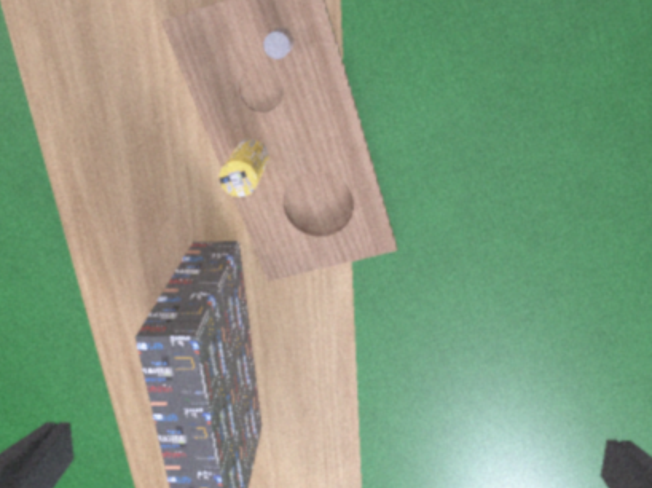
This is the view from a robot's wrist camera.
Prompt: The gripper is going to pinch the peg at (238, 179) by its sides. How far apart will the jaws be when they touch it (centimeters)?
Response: 2.4 cm

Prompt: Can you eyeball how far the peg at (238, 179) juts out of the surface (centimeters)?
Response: 4.7 cm

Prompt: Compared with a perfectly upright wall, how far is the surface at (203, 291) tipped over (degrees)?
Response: 0 degrees

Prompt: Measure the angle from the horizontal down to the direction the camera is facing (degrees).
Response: 63 degrees

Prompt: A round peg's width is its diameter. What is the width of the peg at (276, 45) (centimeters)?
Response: 1.6 cm

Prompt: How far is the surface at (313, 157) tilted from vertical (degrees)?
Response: 90 degrees

